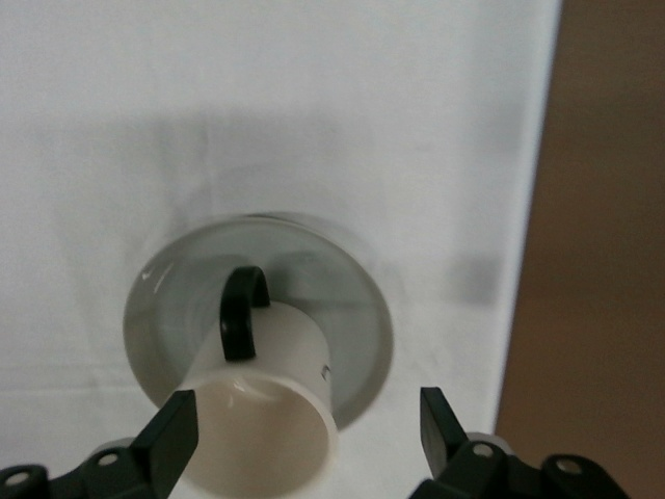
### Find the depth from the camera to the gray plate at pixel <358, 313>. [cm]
26.8 cm

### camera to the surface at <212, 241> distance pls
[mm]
254 mm

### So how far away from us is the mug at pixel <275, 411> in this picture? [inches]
10.4 in

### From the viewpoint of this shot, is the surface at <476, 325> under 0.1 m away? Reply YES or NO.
NO

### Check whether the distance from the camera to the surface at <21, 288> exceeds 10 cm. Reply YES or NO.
YES

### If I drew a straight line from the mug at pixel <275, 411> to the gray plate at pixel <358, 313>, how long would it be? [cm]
8.4 cm

